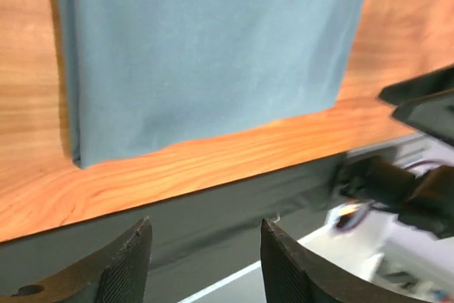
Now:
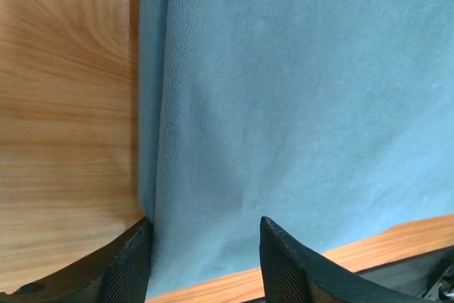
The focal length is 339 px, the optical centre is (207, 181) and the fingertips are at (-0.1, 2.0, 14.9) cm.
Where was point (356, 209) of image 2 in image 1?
[246, 87]
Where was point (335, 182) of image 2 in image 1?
[223, 60]
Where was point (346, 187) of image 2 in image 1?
[232, 66]
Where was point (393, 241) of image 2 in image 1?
[286, 133]
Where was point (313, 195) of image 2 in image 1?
[208, 72]
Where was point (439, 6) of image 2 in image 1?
out of view
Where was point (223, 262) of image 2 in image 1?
[147, 138]
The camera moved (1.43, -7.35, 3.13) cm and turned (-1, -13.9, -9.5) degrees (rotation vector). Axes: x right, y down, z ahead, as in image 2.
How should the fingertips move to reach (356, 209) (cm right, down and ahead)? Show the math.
In image 1: (246, 87)
Lens distortion: small
Corrected for the turn = (246, 87) rotated by (1, 13.9, 9.5) degrees = (351, 90)
Disparity in y = 90 - 209 = -119 px
Pixels from centre = 90 - 181 = -91 px
Depth = (focal length * move down - pixels from centre * move ahead) / disparity = (339 * (-7.35) - (-91) * 3.13) / (-119) = (-2491.65 - (-284.83)) / (-119) = -2206.82 / (-119) = 18.5 cm
Right of the camera = (x - centre x) * depth / focal length = (356 - 207) * 18.5 / 339 = 8.1 cm
Down from the camera = (y - centre y) * depth / focal length = (209 - 181) * 18.5 / 339 = 1.5 cm
Offset = (right, down, depth) - fingertips = (8.1, 1.5, 18.5) - (-0.1, 2.0, 14.9) = (8.2, -0.5, 3.6) cm
Between the fingers? no
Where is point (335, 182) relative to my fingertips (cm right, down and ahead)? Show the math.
In image 1: (223, 60)
Lens distortion: small
Corrected for the turn = (223, 60) rotated by (1, 13.9, 9.5) degrees = (330, 59)
Disparity in y = 59 - 182 = -123 px
Pixels from centre = 59 - 181 = -122 px
Depth = (focal length * move down - pixels from centre * move ahead) / disparity = (339 * (-7.35) - (-122) * 3.13) / (-123) = (-2491.65 - (-381.86)) / (-123) = -2109.79 / (-123) = 17.2 cm
Right of the camera = (x - centre x) * depth / focal length = (335 - 207) * 17.2 / 339 = 6.5 cm
Down from the camera = (y - centre y) * depth / focal length = (182 - 181) * 17.2 / 339 = 0.1 cm
Offset = (right, down, depth) - fingertips = (6.5, 0.1, 17.2) - (-0.1, 2.0, 14.9) = (6.6, -1.9, 2.3) cm
Between the fingers? no
